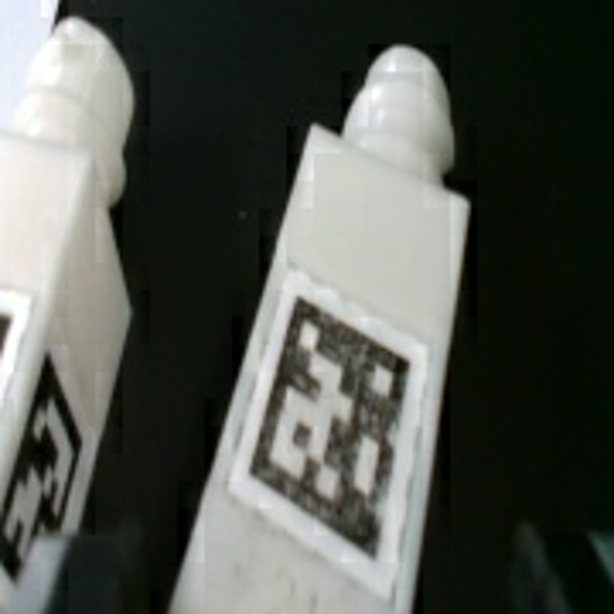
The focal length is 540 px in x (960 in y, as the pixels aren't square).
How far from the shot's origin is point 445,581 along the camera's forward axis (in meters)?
0.10

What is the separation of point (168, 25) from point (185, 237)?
0.139 feet

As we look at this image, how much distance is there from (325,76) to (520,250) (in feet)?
0.18

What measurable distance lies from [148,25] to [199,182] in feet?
0.12

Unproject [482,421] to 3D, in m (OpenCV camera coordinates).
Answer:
(0.037, 0.013, 0.115)

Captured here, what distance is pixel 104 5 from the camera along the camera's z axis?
150 millimetres

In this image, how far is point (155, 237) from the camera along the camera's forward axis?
0.416 ft

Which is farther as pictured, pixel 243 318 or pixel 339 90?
pixel 339 90

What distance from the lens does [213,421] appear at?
0.370ft

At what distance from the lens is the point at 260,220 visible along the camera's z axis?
0.425 ft

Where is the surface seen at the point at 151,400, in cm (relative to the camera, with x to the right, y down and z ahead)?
(-3.3, 1.1, 11.4)

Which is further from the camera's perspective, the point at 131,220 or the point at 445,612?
the point at 131,220

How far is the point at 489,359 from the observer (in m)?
0.12

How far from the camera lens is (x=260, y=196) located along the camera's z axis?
131 mm

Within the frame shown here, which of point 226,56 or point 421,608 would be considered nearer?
point 421,608

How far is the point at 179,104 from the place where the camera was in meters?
0.14

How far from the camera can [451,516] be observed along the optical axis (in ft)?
0.35

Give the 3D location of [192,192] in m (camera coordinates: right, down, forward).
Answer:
(-0.028, -0.016, 0.131)
